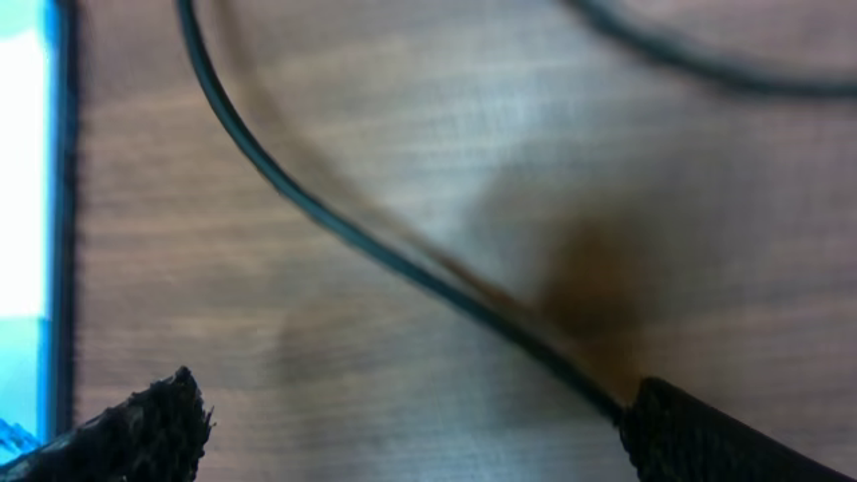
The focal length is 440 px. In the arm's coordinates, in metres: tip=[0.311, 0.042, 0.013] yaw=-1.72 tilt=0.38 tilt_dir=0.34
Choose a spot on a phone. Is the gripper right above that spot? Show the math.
Phone: at (36, 181)
Spot straight below the gripper: (440, 361)
Offset right in the image ≈ -0.121 m
Offset up in the image ≈ 0.047 m
Image right, in the arm's axes = (cos(yaw), sin(yaw)) = (cos(-1.72), sin(-1.72)) = (-0.149, -0.989)
Image up, in the arm's axes = (-sin(yaw), cos(yaw)) = (0.989, -0.149)
Move = offset right × image right + offset up × image up = -0.121 × (-0.149, -0.989) + 0.047 × (0.989, -0.149) = (0.065, 0.113) m
New position = tip + move = (0.311, 0.042) + (0.065, 0.113) = (0.376, 0.155) m
Length of the move = √(0.065² + 0.113²) = 0.130 m
Lined up (within 0.02 m)? 0.130 ≥ 0.02, so no
